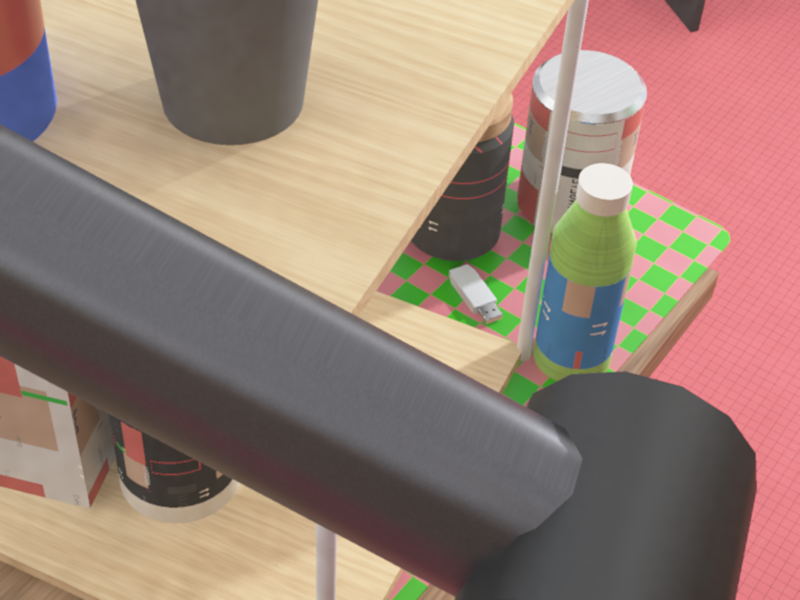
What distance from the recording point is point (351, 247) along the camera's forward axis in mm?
573

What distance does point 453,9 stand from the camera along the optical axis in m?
0.686

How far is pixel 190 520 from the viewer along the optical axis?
0.807 m

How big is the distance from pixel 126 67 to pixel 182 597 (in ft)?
0.964

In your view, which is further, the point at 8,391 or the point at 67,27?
the point at 8,391

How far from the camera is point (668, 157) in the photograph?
207.0 cm

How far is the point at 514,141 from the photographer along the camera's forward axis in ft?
3.475

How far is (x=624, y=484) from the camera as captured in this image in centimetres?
35.0

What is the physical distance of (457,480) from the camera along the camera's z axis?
1.132ft

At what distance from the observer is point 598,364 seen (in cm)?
89.2

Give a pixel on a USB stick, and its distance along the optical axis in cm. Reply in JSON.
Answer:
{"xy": [475, 293], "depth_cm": 94.1}

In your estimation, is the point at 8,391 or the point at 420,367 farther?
the point at 8,391

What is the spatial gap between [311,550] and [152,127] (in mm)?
285

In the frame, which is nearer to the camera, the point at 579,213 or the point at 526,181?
the point at 579,213

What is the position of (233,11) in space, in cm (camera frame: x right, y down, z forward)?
(-6.4, -11.0, 55.2)

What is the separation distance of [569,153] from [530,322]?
121 mm

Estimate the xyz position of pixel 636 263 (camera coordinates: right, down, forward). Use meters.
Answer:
(0.160, -0.025, 0.977)

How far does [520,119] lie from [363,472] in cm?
180.5
